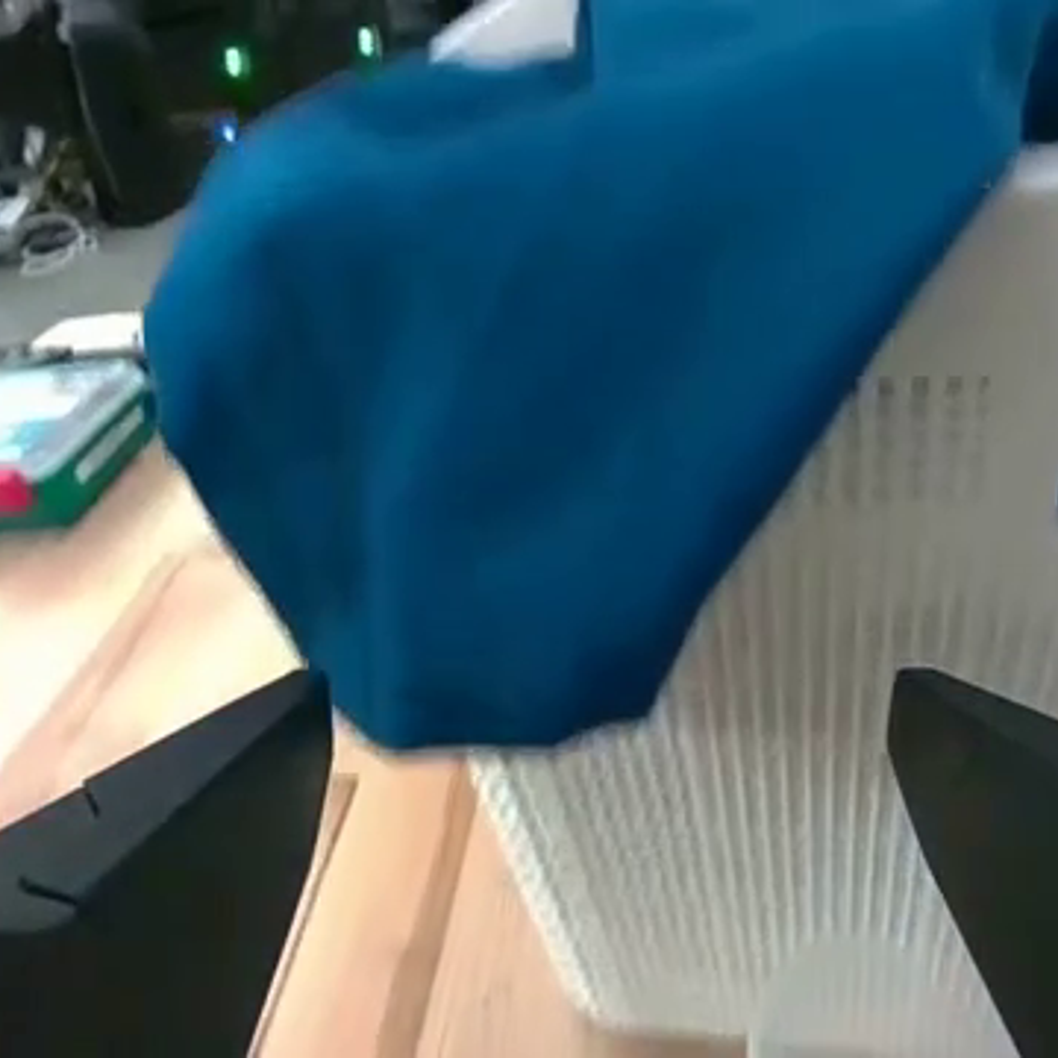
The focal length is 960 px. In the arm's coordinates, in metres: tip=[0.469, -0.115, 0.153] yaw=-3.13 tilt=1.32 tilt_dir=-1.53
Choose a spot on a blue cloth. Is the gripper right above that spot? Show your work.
Blue cloth: at (542, 277)
Going straight down, the gripper lands at: (617, 704)
Error right in the picture ≈ -0.004 m
Error up in the picture ≈ 0.022 m
Picture right, in the arm's axes = (cos(yaw), sin(yaw)) = (cos(-3.13), sin(-3.13)) = (-1.000, -0.012)
Picture up, in the arm's axes = (-sin(yaw), cos(yaw)) = (0.012, -1.000)
Move = error right × picture right + error up × picture up = -0.004 × (-1.000, -0.012) + 0.022 × (0.012, -1.000) = (0.004, -0.022) m
Target = tip + move = (0.469, -0.115) + (0.004, -0.022) = (0.473, -0.137) m
Distance to move = √(0.004² + (-0.022)²) = 0.022 m
Lined up (within 0.02 m)? 0.022 ≥ 0.02, so no
